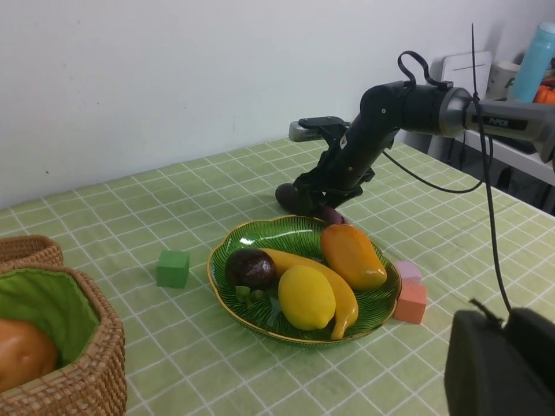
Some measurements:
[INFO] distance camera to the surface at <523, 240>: 83.6 cm.
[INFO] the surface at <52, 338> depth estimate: 51.1 cm.
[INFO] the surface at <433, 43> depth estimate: 121.4 cm.
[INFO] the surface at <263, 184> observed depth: 92.0 cm.
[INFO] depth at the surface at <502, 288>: 69.7 cm.
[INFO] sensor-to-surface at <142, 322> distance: 60.7 cm.
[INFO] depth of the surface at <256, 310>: 61.8 cm.
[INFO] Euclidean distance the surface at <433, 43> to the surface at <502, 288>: 71.6 cm.
